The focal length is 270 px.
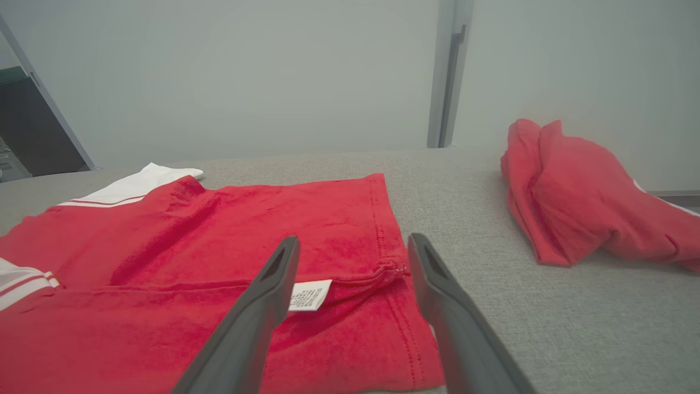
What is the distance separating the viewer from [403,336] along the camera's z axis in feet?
0.528

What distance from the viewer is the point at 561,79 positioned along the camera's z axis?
59.6 centimetres

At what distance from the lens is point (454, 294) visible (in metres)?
0.077

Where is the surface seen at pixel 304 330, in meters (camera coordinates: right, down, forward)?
(-0.028, 0.069, 0.167)

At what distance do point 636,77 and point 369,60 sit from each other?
0.616 metres

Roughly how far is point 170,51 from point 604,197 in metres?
0.793

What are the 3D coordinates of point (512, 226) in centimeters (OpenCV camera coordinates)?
(14.8, 0.7, 24.3)

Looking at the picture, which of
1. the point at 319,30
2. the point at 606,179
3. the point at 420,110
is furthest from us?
the point at 420,110

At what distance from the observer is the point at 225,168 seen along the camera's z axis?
0.393m

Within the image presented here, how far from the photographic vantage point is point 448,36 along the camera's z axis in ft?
1.829

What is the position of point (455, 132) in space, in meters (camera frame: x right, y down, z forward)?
(0.271, -0.219, 0.684)

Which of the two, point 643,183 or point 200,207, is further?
point 643,183

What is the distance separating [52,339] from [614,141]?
1.067m

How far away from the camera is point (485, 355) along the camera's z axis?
0.061 metres

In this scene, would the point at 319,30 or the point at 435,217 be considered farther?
the point at 319,30

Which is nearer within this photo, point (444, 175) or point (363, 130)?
point (444, 175)

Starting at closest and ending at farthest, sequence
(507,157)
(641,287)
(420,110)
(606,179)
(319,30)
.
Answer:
(641,287), (606,179), (507,157), (319,30), (420,110)

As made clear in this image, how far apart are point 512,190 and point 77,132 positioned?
102.9 centimetres

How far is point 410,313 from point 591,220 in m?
0.147

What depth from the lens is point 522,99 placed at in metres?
0.628

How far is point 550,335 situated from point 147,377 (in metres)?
0.244

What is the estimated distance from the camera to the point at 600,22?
1.716 feet

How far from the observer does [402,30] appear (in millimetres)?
554
